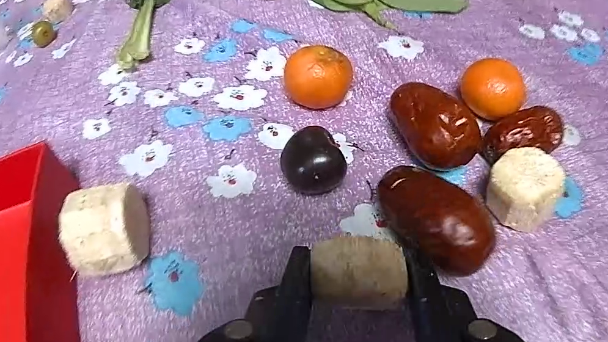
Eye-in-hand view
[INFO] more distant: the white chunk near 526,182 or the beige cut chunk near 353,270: white chunk
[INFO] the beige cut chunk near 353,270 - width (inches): 1.1
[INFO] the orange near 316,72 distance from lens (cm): 17.0
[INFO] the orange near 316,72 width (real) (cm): 3.2
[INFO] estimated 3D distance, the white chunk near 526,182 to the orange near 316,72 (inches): 4.1
